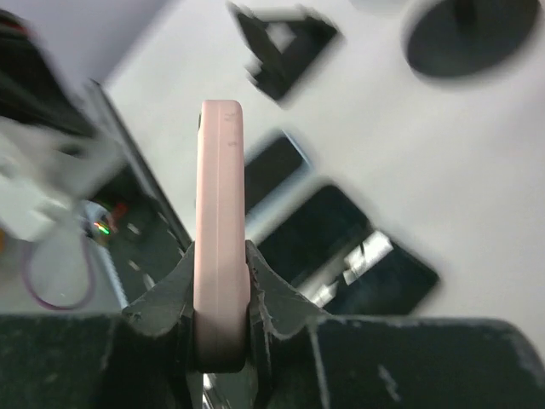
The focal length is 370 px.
Operator: The pink-cased phone at x=220, y=297 — how long is it, in cm? Round it.
Robot: The object referred to as the pink-cased phone at x=220, y=297 is roughly 7 cm long.
Operator: Which sits further from the lens, the dark phone at x=278, y=161 or the pink-cased phone at x=220, y=297?
Robot: Checking the pink-cased phone at x=220, y=297 against the dark phone at x=278, y=161, the farther from the camera turns out to be the dark phone.
Operator: Give the 3D distance separating the pink-cased phone at x=220, y=297 and the dark phone at x=278, y=161. Measure in cm. Round it.
Robot: The pink-cased phone at x=220, y=297 and the dark phone at x=278, y=161 are 35 cm apart.
Operator: Before the grasp: does the pink-cased phone at x=220, y=297 fit within a 2.6 cm grip aperture? Return a boolean.
Robot: True
